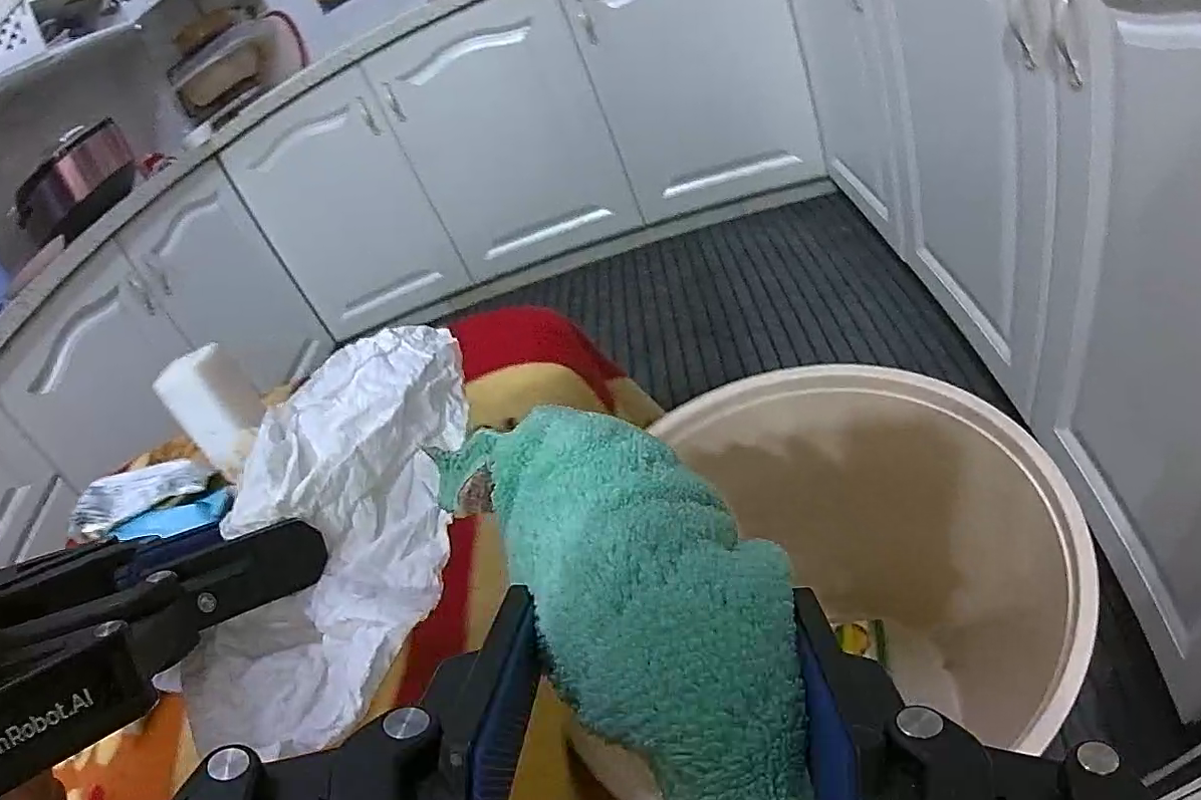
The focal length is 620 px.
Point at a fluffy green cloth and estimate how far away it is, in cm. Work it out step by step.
Pixel: (663, 615)
Endpoints: (573, 707), (789, 576)
Apparent size = √((789 − 573)² + (707 − 576)²) = 253 px
Physical size ≈ 4.4 cm
Distance = focal length × physical size ÷ apparent size = 620 × 4.4 ÷ 253 = 10.8 cm
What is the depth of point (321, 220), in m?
1.315
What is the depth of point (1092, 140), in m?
0.388
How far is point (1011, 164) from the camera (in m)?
0.549
